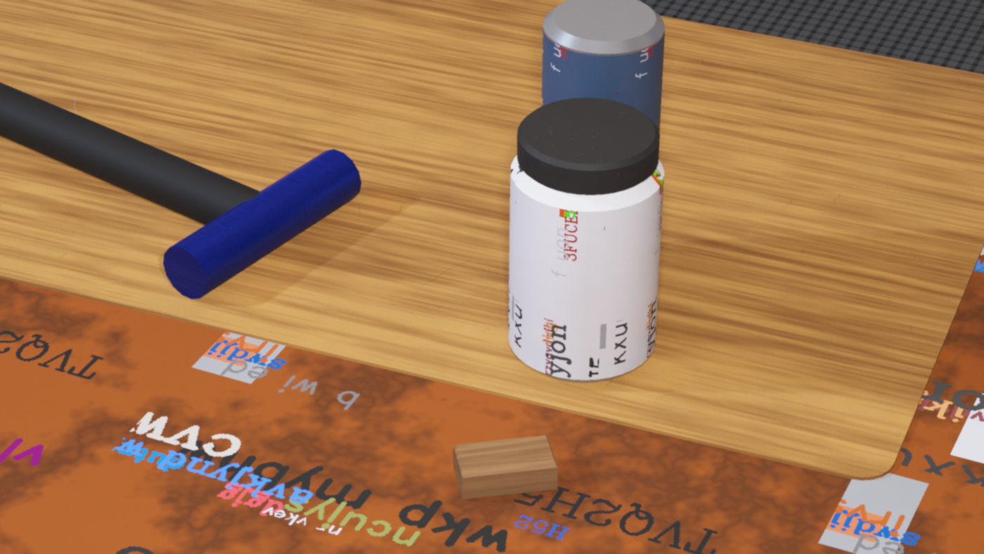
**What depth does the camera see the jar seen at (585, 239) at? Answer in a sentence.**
The scene depth at the jar seen at (585, 239) is 995 mm.

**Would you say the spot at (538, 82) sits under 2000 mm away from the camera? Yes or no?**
Yes.

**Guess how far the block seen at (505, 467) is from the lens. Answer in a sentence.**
Looking through the camera, the block seen at (505, 467) is about 974 mm away.

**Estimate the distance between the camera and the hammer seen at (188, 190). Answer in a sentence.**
The distance between the lens and the hammer seen at (188, 190) is 1136 mm.

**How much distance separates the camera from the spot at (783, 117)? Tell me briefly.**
The spot at (783, 117) sits 1241 mm from the camera.

